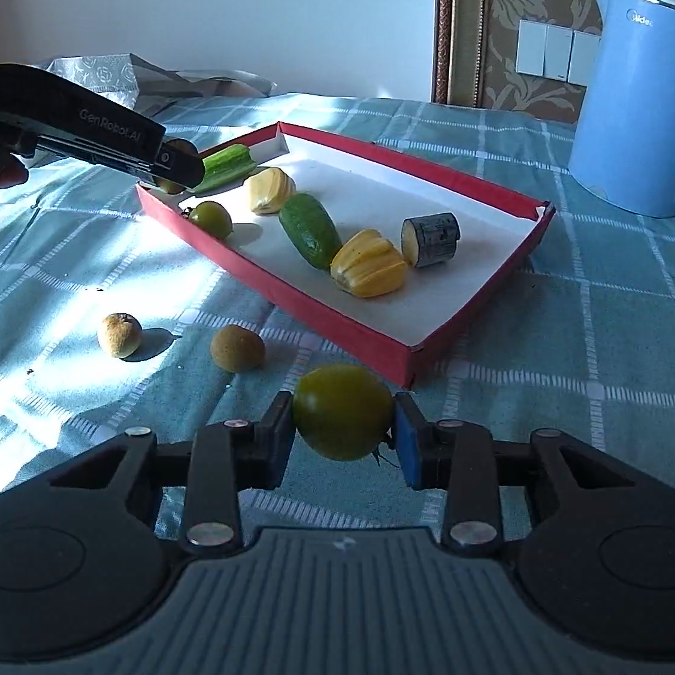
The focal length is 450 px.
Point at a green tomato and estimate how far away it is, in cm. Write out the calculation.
Location: (342, 412)
Opposite edges: (342, 363), (342, 461)
Apparent span = 461 - 363 = 98 px
Physical span ≈ 3.0 cm
Distance from the camera = focal length × physical span / apparent span = 450 × 3.0 / 98 = 13.8 cm
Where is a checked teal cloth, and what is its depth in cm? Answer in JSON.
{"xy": [646, 345], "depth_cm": 25.8}
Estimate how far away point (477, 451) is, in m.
0.082
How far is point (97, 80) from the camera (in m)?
0.560
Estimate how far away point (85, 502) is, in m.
0.058
